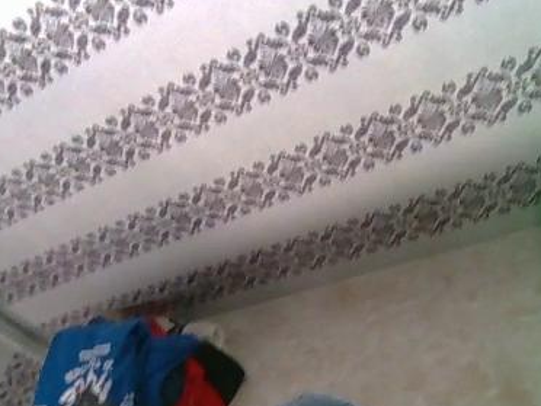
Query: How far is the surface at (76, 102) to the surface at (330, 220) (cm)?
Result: 34 cm
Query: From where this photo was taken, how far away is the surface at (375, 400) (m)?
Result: 0.65 m
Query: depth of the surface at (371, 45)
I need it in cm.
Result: 57 cm
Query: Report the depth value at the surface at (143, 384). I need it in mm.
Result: 730 mm
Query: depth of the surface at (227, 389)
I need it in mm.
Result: 787 mm
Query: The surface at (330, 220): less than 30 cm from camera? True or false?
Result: false
